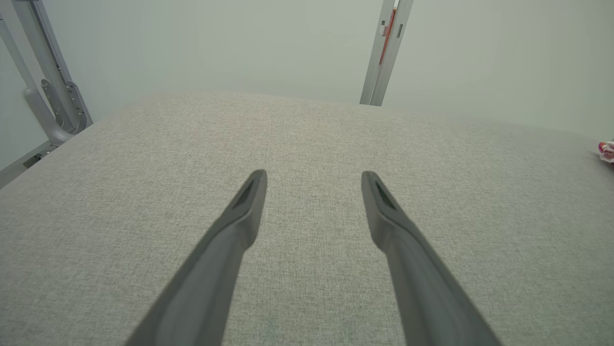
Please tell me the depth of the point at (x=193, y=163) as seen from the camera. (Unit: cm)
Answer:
26.4 centimeters
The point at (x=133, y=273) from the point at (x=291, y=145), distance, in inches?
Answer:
8.1 inches
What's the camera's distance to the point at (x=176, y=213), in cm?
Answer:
21.3 centimeters
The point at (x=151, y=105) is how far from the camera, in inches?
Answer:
15.2 inches
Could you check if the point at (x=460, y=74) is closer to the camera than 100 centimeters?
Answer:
yes
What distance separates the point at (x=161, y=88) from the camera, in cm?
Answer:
76.3 centimeters
